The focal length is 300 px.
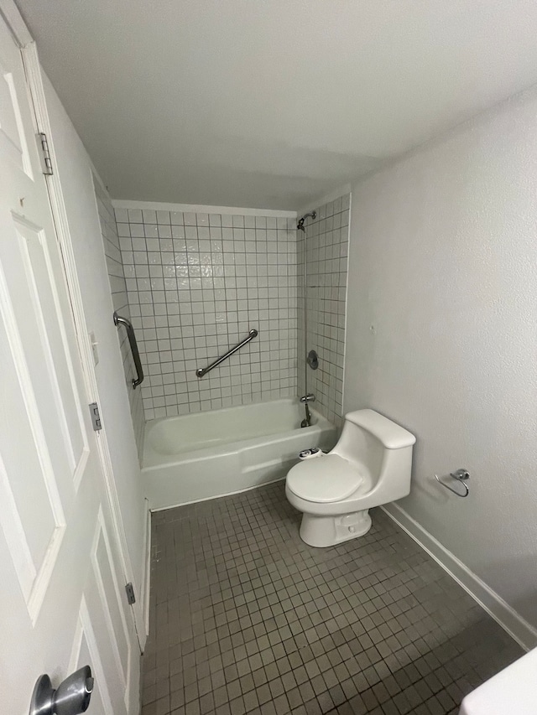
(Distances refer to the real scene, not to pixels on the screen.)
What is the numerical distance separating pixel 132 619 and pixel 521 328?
70.0 inches

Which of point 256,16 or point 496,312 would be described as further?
point 496,312

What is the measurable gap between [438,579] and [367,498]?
48cm

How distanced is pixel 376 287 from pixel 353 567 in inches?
59.0

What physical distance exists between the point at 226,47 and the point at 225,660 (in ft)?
6.60

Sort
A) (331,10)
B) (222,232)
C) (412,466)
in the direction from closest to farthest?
(331,10) < (412,466) < (222,232)

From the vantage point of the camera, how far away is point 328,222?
7.00ft

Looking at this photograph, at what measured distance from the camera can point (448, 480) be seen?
1.42 meters

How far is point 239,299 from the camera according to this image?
2.56 metres

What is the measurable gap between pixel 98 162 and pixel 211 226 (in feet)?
3.22

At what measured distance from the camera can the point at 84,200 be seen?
119 centimetres

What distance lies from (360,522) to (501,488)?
77 cm

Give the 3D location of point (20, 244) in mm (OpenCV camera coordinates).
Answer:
(-467, -213, 563)

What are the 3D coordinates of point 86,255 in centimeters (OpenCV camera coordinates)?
(-66, -37, 109)

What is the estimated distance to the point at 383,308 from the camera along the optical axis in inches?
67.0

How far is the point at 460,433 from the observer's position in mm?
1341

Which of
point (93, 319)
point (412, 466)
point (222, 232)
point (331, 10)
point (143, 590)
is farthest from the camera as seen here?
point (222, 232)

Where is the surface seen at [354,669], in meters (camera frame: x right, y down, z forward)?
(0.32, 1.16, 1.12)

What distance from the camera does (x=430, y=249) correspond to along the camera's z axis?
1.39 metres

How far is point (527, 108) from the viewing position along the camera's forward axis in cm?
99

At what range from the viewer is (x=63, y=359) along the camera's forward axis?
726 mm

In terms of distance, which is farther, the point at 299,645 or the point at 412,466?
the point at 412,466
